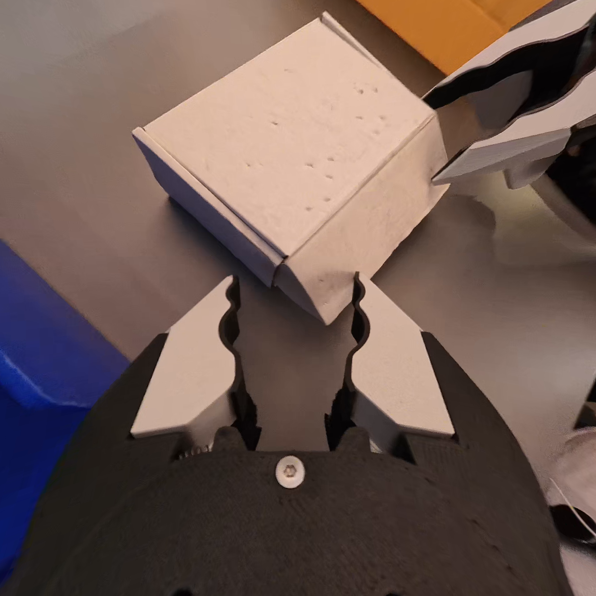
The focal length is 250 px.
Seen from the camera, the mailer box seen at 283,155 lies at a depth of 14.0 cm.
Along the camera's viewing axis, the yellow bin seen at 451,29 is 22.7 cm out.
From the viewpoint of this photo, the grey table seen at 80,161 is 17.5 cm away.
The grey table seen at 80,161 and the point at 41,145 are 2.7 cm apart.
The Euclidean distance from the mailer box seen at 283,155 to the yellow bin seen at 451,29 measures 23.7 cm.
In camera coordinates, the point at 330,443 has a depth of 16.4 cm.
